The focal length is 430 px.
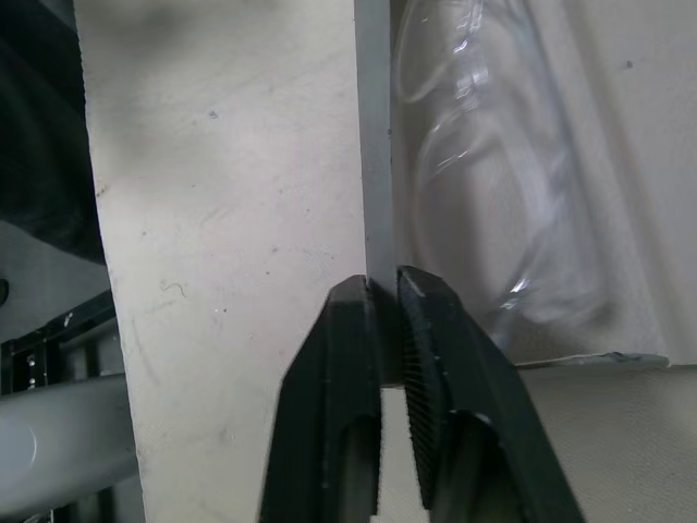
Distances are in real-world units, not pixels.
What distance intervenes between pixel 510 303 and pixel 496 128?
0.183ft

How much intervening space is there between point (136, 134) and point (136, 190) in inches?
1.11

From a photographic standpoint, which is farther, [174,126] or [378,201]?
[174,126]

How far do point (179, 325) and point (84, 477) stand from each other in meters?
0.261

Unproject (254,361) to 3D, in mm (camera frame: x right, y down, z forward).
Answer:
(-29, 32, 137)

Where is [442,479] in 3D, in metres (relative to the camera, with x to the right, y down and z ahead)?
(0.015, 0.034, 0.065)

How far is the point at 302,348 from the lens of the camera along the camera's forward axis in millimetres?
73

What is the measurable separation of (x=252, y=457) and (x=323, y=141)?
0.107 metres

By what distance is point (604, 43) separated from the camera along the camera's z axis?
0.427ft

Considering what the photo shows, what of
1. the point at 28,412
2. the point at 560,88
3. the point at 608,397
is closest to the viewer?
the point at 608,397

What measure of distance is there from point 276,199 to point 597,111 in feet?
0.343

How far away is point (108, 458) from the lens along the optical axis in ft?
1.084

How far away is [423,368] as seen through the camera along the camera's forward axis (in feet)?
0.235

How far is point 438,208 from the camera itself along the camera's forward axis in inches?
5.22

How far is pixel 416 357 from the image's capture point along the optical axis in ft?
0.249

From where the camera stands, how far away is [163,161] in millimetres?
176

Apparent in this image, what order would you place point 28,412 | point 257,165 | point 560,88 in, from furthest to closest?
point 28,412 > point 257,165 > point 560,88

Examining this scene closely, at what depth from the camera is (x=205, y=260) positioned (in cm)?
15.5

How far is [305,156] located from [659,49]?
0.113m

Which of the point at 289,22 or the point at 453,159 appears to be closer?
the point at 453,159

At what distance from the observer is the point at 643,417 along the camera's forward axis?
100 mm

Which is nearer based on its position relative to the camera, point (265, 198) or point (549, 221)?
point (549, 221)

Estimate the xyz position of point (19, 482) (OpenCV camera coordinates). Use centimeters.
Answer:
(-22.4, 15.3, 29.3)
